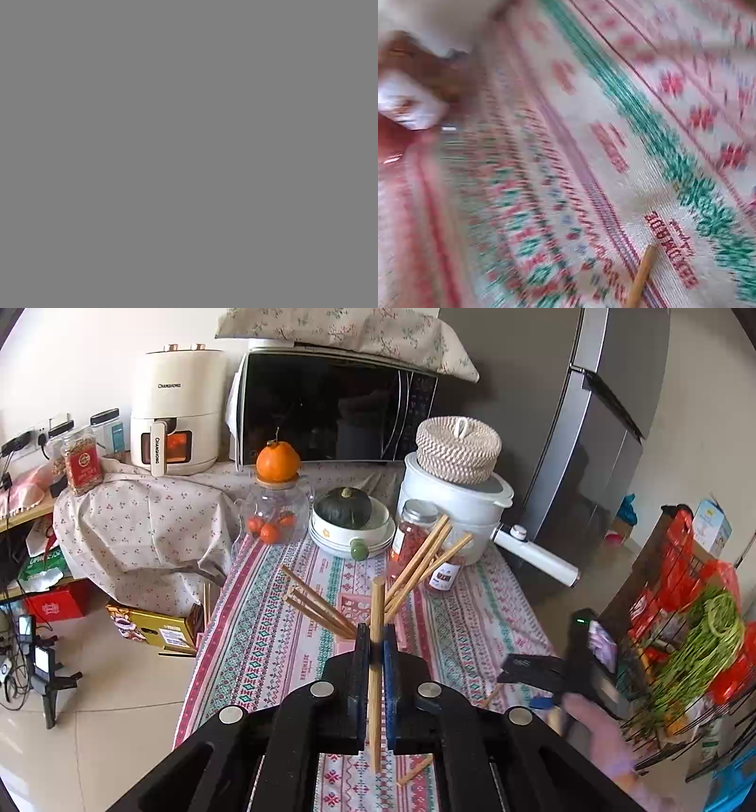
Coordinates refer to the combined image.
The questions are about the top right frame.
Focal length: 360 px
Checking: how far is pixel (x=481, y=262) from my camera right now, in cm? -> 21 cm
Could you estimate how far pixel (x=543, y=22) is from the camera, in cm? -> 29 cm
Which has the larger depth value, pixel (x=604, y=63) or pixel (x=656, y=247)? -> Pixel (x=604, y=63)
